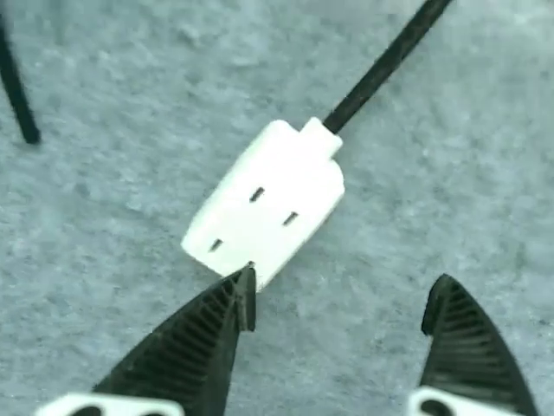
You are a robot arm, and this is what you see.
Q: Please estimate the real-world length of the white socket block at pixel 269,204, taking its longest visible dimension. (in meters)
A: 0.056 meters end to end.
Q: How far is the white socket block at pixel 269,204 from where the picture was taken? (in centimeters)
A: The white socket block at pixel 269,204 sits about 11.4 centimeters away.
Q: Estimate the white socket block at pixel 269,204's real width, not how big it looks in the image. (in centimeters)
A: Somewhere near 3.2 centimeters.
